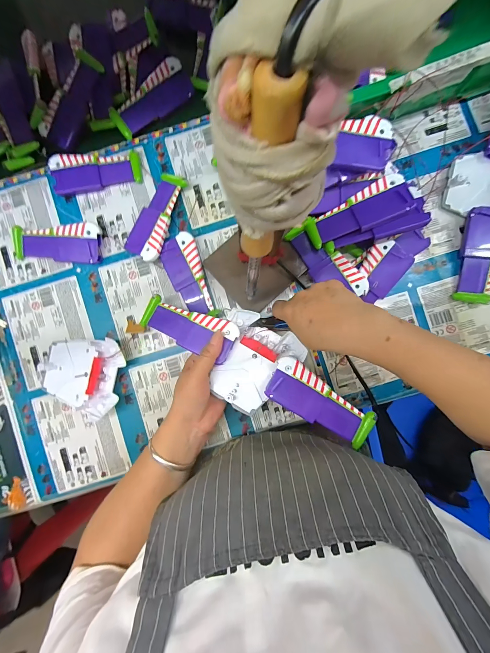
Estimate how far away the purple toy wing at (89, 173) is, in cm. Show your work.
Edge pixels: (51, 177), (141, 167)
True size: about 12.5 cm
Size in the image = sqrt((141 - 51)^2 + (177 - 167)^2) = 91 px
Focal length: about 280 px
Depth = focal length * true size / size in the image = 280 * 12.5 / 91 = 38.5 cm
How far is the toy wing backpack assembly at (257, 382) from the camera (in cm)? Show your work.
Edge pixels: (147, 306), (367, 438)
True size: about 31.0 cm
Size in the image = sqrt((367 - 147)^2 + (438 - 306)^2) = 257 px
Depth = focal length * true size / size in the image = 280 * 31.0 / 257 = 33.8 cm
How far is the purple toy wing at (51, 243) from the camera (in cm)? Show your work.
Edge pixels: (12, 243), (100, 243)
True size: about 12.0 cm
Size in the image = 100 - 12 = 88 px
Depth = focal length * true size / size in the image = 280 * 12.0 / 88 = 38.2 cm
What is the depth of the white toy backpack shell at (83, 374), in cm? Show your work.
Edge pixels: (38, 366), (125, 366)
True size: about 11.6 cm
Size in the image = 125 - 38 = 87 px
Depth = focal length * true size / size in the image = 280 * 11.6 / 87 = 37.3 cm
